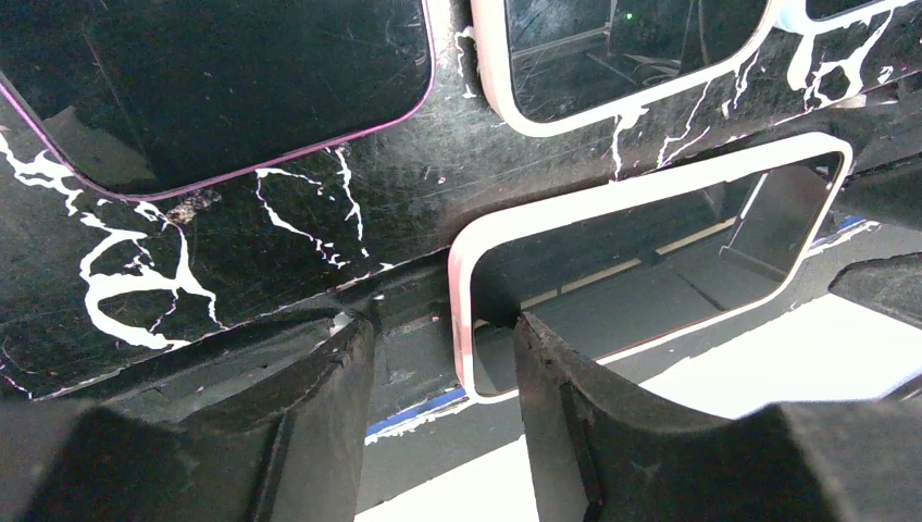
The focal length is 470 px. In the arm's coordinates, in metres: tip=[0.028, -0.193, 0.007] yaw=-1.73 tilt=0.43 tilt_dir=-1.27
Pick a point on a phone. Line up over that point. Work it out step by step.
Phone: at (645, 256)
Where the gripper would land: (445, 321)
Gap right in the image ≈ 0.074 m
Gap up in the image ≈ 0.008 m
Image right, in the arm's axes = (cos(yaw), sin(yaw)) = (cos(-1.73), sin(-1.73)) = (-0.159, -0.987)
Image up, in the arm's axes = (-sin(yaw), cos(yaw)) = (0.987, -0.159)
Move = gap right × image right + gap up × image up = 0.074 × (-0.159, -0.987) + 0.008 × (0.987, -0.159) = (-0.004, -0.074) m
Goal = tip + move = (0.028, -0.193) + (-0.004, -0.074) = (0.024, -0.267) m
Distance to move = √((-0.004)² + (-0.074)²) = 0.074 m
Lined up already (within 0.02 m)? 0.074 ≥ 0.02, so no
